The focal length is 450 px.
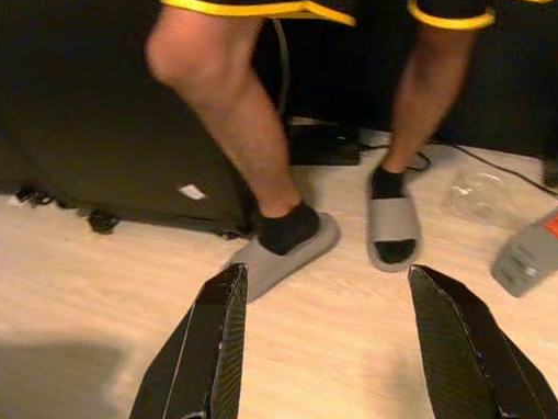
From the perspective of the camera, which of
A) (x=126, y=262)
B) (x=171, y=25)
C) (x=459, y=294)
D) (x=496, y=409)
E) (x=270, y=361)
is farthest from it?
(x=126, y=262)

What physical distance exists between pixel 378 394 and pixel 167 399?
75.5 cm

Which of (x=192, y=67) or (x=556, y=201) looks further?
(x=556, y=201)

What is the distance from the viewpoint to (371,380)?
30.02 inches

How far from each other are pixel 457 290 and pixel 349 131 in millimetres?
1022

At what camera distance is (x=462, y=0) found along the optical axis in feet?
1.789

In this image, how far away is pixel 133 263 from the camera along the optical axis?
3.202 ft

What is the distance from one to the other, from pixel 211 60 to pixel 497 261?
2.126 feet

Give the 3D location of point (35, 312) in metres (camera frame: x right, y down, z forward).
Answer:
(-0.496, 0.210, 0.935)

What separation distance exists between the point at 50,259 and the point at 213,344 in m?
1.062

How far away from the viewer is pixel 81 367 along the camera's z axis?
85.0 centimetres

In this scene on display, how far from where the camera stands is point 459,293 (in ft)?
0.297

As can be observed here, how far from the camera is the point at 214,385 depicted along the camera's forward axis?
0.238 ft

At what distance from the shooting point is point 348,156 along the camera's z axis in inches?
42.21

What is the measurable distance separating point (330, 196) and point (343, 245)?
136 mm

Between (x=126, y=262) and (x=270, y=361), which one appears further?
(x=126, y=262)

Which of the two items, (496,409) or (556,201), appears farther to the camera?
(556,201)

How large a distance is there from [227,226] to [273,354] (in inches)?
10.77

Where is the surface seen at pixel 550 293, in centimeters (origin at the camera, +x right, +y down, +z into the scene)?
(51.2, 15.8, 83.4)

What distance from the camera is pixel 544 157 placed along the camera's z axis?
1002 mm

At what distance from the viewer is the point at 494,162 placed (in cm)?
103.1

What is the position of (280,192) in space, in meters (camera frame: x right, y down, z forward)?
(0.002, -0.028, 0.768)

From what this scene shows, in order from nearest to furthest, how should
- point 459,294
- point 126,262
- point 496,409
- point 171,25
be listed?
point 496,409 < point 459,294 < point 171,25 < point 126,262
